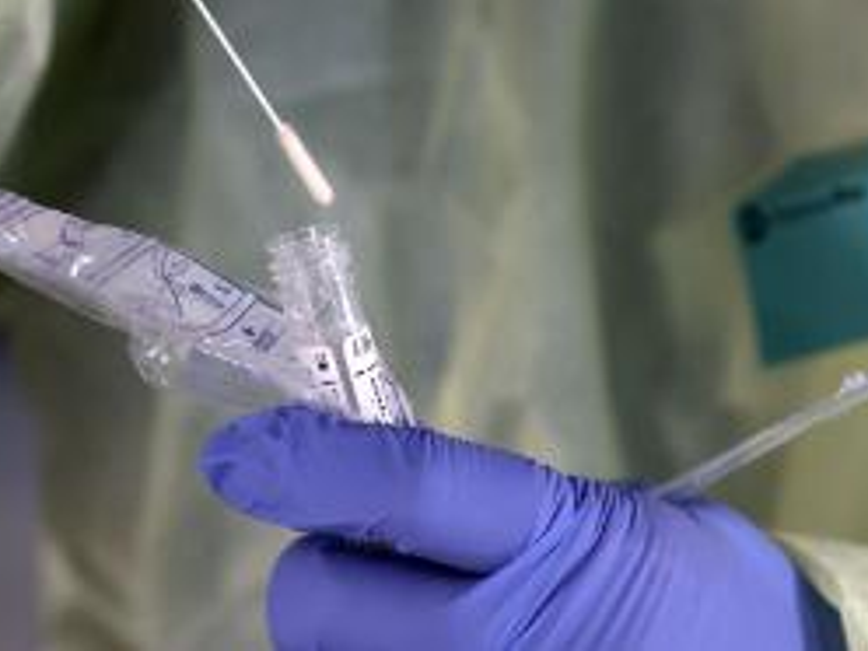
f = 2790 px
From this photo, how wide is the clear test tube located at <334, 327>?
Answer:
0.015 m
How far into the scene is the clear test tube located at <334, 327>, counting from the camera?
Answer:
0.558 m
